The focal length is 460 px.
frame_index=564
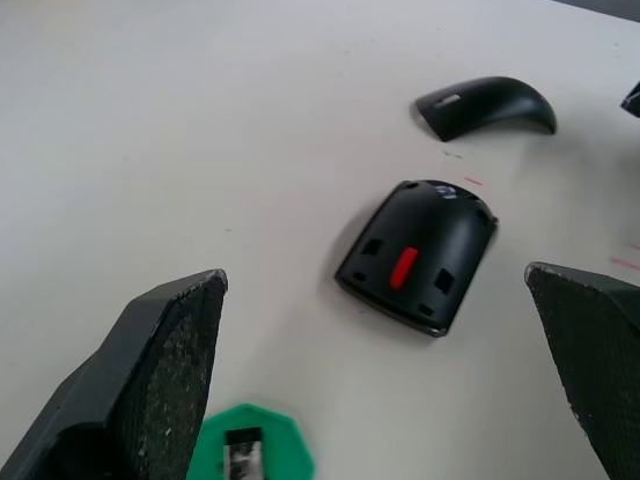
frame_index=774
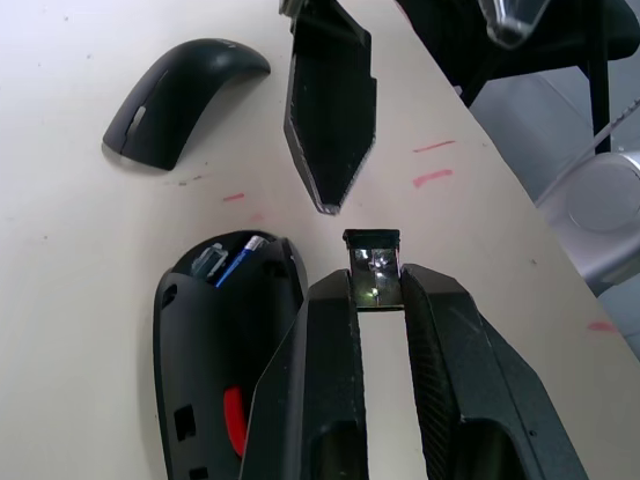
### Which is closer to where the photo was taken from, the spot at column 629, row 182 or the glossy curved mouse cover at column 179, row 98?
glossy curved mouse cover at column 179, row 98

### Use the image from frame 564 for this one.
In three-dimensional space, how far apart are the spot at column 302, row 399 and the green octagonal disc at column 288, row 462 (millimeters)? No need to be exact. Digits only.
25

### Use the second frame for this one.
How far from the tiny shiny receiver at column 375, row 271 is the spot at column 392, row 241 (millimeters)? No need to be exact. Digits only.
10

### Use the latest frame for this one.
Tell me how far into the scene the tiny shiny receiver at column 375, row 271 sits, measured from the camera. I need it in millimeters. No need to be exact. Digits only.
100

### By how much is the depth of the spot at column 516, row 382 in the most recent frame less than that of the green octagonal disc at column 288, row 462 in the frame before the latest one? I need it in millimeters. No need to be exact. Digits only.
94

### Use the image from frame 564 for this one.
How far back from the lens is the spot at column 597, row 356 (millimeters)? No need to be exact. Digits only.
75

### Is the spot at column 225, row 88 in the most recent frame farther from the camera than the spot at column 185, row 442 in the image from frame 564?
yes

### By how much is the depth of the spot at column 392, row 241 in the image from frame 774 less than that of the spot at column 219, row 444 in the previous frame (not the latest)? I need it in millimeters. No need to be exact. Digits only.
55

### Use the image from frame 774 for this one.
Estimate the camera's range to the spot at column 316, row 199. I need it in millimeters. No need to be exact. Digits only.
131

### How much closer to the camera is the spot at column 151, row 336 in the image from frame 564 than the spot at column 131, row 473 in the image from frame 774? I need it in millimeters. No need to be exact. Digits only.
94

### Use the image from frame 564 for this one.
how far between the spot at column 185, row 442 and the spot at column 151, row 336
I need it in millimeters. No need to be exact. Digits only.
22

